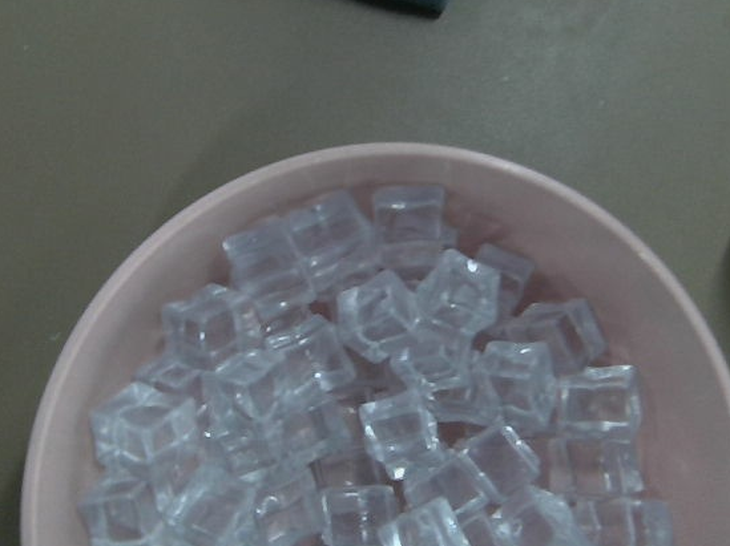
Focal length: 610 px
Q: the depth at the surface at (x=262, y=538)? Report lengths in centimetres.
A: about 19.9 cm
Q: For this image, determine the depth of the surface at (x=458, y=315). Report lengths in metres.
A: about 0.198 m
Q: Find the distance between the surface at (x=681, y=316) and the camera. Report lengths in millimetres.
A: about 180 mm
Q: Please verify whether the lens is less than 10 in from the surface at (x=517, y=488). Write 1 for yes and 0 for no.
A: 1
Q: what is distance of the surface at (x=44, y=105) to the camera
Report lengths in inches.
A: about 10.3 in
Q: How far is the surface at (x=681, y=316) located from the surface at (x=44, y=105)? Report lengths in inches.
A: about 10.1 in
